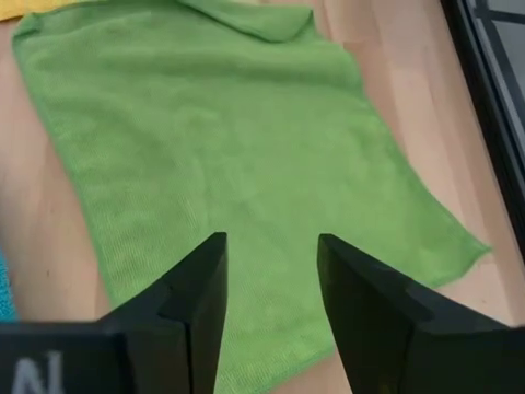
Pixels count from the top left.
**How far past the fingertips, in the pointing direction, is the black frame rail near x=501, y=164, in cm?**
25.6 centimetres.

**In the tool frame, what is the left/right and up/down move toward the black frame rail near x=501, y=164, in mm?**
260 millimetres to the right, 39 millimetres down.

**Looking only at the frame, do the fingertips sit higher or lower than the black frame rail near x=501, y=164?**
Lower.

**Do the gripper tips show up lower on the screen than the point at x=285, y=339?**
No.

